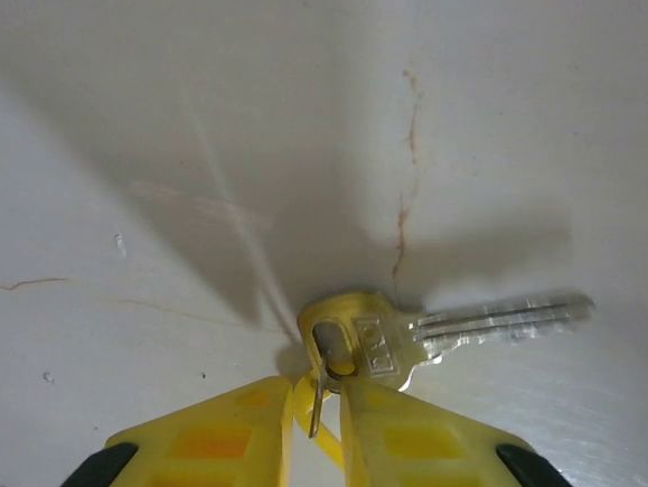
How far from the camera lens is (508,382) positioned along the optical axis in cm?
9.1

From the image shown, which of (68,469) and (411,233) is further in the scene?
(68,469)

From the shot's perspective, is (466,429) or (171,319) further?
(171,319)

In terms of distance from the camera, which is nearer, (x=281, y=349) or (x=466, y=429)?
(x=466, y=429)

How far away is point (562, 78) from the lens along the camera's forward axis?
0.069 metres

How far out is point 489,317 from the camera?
0.282 feet

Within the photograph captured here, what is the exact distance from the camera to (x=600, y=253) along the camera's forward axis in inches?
3.07

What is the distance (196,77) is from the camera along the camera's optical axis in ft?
0.255

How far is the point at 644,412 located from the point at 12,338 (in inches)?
5.73

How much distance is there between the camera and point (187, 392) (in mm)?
107

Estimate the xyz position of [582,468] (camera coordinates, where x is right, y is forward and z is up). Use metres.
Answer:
(0.056, 0.096, -0.049)

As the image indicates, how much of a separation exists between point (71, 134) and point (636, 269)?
0.109 metres

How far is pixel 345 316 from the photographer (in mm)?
88

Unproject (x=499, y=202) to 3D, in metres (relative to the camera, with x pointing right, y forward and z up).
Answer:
(0.031, 0.077, 0.007)

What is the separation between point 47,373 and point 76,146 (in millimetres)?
64

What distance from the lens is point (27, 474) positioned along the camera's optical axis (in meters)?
0.131

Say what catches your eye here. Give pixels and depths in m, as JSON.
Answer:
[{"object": "yellow-headed key", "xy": [373, 335], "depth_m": 0.089}, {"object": "tabletop", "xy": [181, 140], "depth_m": 0.082}]

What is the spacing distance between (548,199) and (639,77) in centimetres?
2.2
